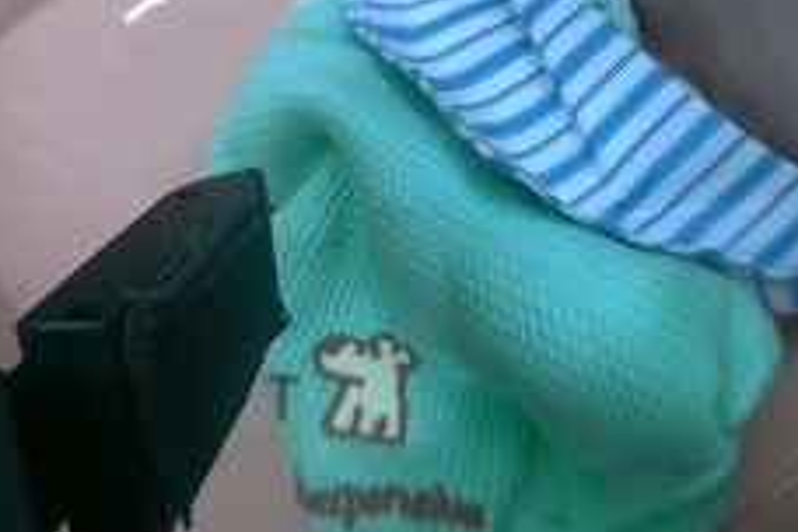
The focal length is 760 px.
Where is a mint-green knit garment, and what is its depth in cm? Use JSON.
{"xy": [519, 369], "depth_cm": 12.7}
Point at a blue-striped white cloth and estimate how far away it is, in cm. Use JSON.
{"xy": [488, 5], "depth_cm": 17.8}
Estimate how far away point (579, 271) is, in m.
0.124
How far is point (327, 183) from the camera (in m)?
0.152
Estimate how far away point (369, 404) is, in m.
0.147
